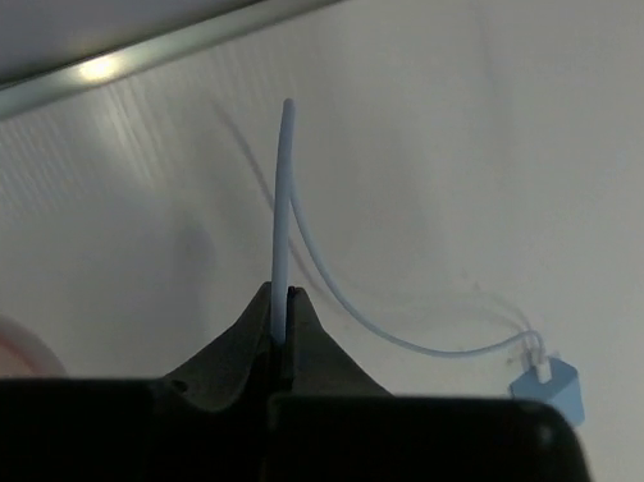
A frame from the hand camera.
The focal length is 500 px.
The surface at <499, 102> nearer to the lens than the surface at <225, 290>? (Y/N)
N

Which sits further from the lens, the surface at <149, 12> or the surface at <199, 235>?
surface at <199, 235>

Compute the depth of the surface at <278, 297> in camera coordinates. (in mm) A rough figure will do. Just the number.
131

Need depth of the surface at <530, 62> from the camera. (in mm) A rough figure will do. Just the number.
290

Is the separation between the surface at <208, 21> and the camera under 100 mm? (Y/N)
N

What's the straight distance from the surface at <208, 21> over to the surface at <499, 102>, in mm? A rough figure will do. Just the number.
171

